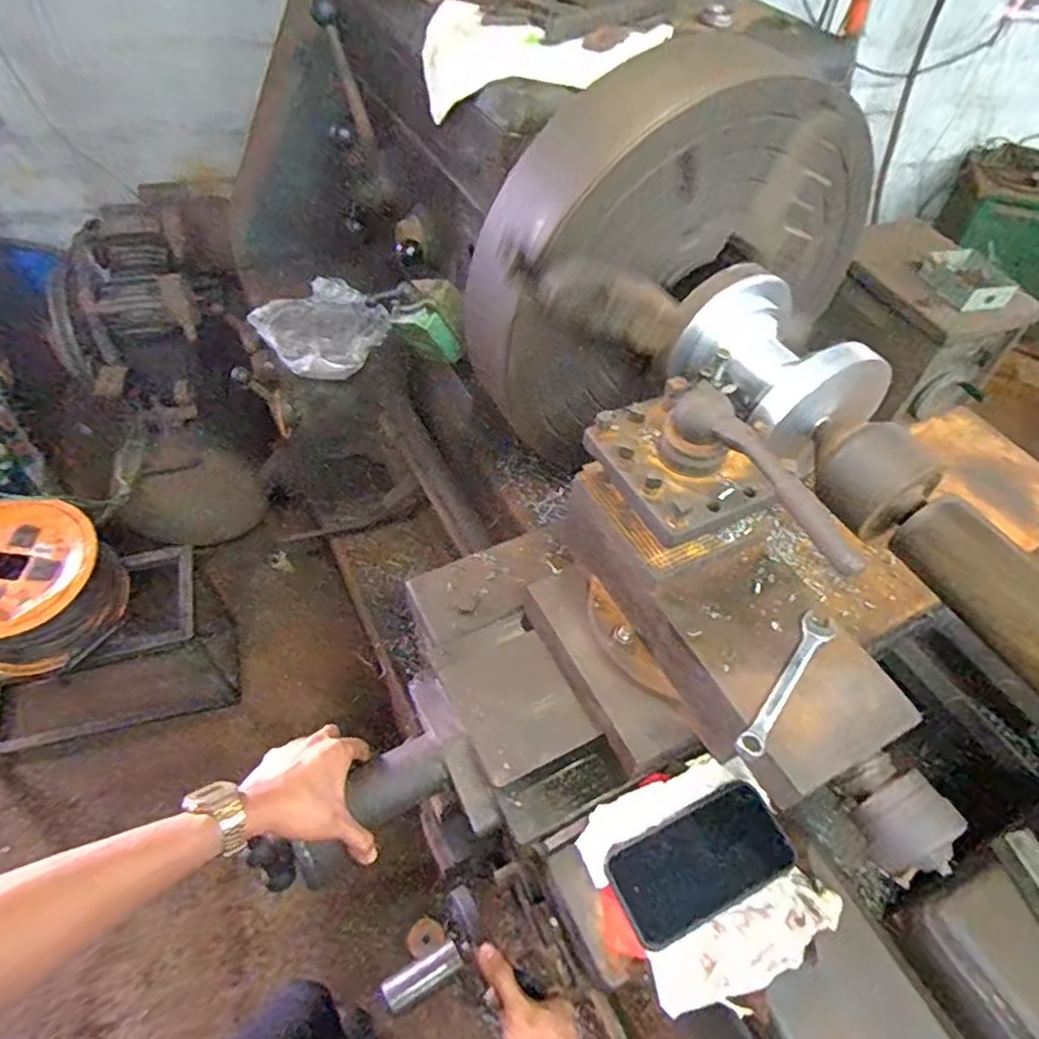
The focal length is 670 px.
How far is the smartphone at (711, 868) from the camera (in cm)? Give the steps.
Edges: (621, 911), (776, 818)
Actual span across the view: about 16.2 cm
Apparent span = sqrt((776 - 621)^2 + (911 - 818)^2) = 181 px
Depth = focal length * actual span / apparent span = 670 * 16.2 / 181 = 60.0 cm
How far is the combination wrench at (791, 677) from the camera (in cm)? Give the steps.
Edges: (822, 620), (746, 760)
Actual span across the view: about 13.2 cm
Apparent span = sqrt((822 - 746)^2 + (760 - 620)^2) = 159 px
Depth = focal length * actual span / apparent span = 670 * 13.2 / 159 = 55.6 cm
